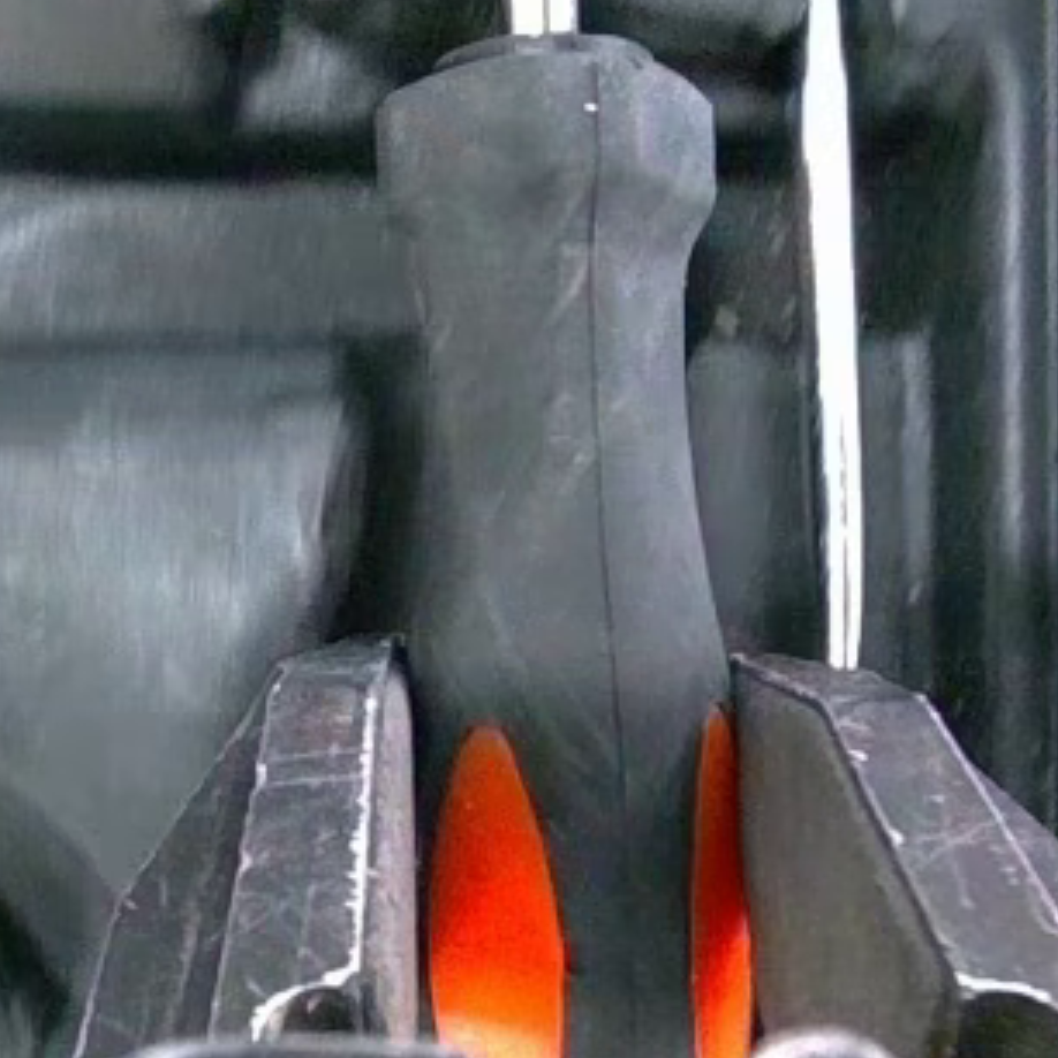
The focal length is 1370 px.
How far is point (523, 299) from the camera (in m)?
0.089
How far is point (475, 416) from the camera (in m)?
0.091
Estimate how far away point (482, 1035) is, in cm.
8.8
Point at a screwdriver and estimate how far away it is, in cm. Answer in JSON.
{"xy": [551, 157], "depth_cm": 8.7}
